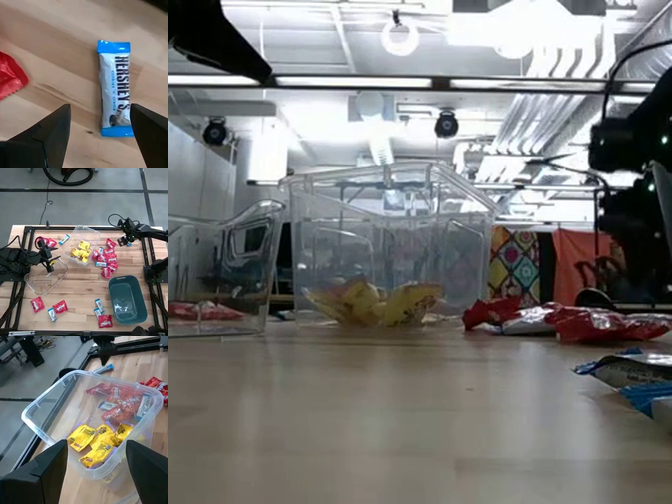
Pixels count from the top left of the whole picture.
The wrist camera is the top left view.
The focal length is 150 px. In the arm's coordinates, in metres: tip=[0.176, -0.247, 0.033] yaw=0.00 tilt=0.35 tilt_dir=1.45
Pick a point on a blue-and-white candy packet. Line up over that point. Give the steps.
Blue-and-white candy packet: at (116, 87)
Going straight down, the gripper lands at: (96, 101)
Offset right in the picture ≈ 0.017 m
Offset up in the picture ≈ 0.015 m
Picture right, in the arm's axes = (cos(yaw), sin(yaw)) = (cos(0.00), sin(0.00)) = (1.000, 0.000)
Picture up, in the arm's axes = (-sin(yaw), cos(yaw)) = (0.000, 1.000)
Move = offset right × picture right + offset up × picture up = 0.017 × (1.000, 0.000) + 0.015 × (0.000, 1.000) = (0.017, 0.015) m
Goal = tip + move = (0.176, -0.247) + (0.017, 0.015) = (0.193, -0.232) m
Length of the move = √(0.017² + 0.015²) = 0.023 m
Already lined up (within 0.02 m)? 0.023 ≥ 0.02, so no
